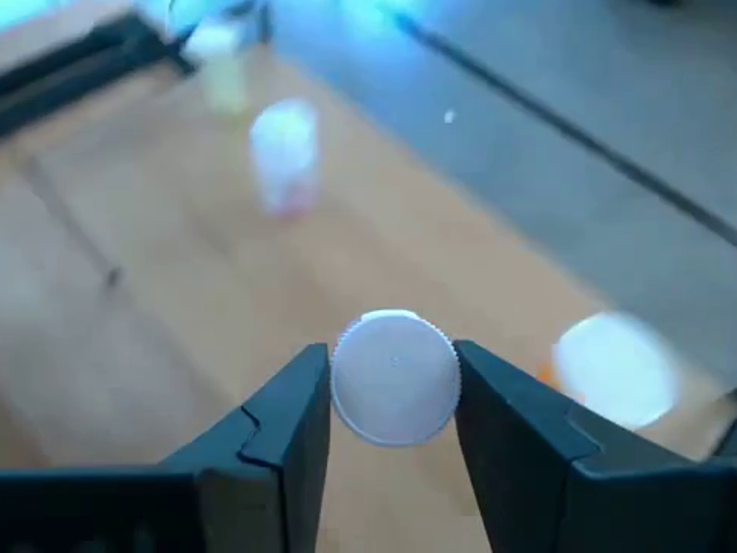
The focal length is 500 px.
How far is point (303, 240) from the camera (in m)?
0.302
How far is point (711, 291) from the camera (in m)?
1.461
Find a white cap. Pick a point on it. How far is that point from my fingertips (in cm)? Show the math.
Where the fingertips would meet: at (398, 362), depth: about 10.9 cm
White cap: at (395, 361), depth: about 9.5 cm
Forward = object depth - fingertip depth = 9.5 - 10.9 = -1.4 cm
Right of the fingertips: about -0.2 cm
Down from the fingertips: about -0.2 cm
Distance = sqrt(forward^2 + right^2 + down^2) = sqrt((-1.4)^2 + (-0.2)^2 + (-0.2)^2) = 1.4 cm
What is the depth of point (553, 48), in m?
2.010
